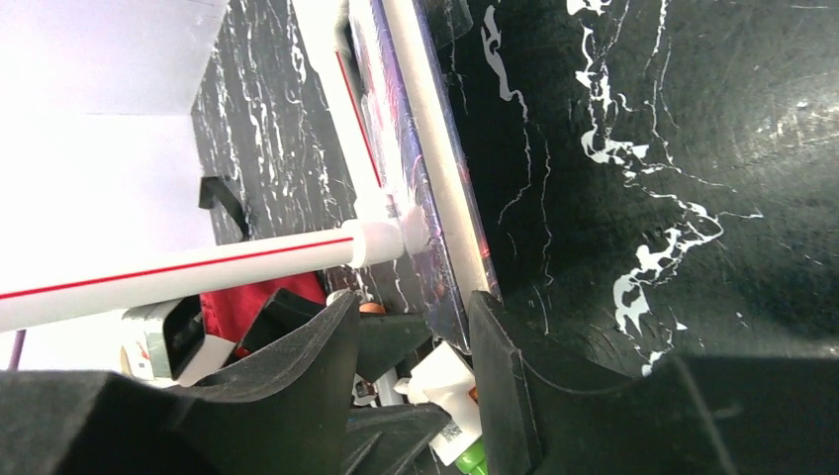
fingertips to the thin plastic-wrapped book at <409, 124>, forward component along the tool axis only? 5.3 cm
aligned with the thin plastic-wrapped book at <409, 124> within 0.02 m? no
